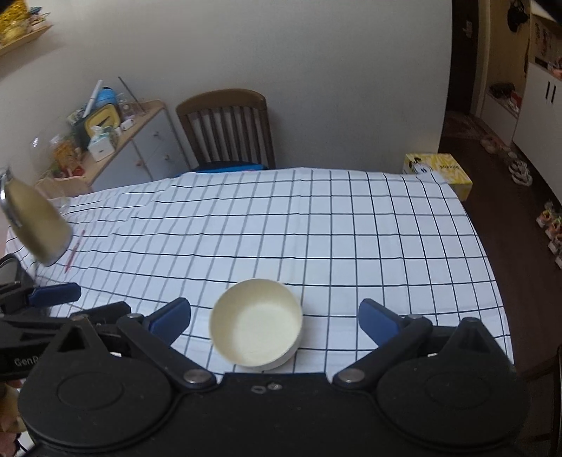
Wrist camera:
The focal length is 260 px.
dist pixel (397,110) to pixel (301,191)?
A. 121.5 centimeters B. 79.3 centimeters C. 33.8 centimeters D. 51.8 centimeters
B. 79.3 centimeters
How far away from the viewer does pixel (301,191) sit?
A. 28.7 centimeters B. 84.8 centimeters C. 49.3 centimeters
C. 49.3 centimeters
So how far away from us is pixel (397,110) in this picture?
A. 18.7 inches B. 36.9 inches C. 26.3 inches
B. 36.9 inches
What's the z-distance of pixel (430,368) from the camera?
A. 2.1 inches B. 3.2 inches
A. 2.1 inches
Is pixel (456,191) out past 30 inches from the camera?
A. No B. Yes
B. Yes
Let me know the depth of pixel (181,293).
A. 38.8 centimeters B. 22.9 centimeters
A. 38.8 centimeters
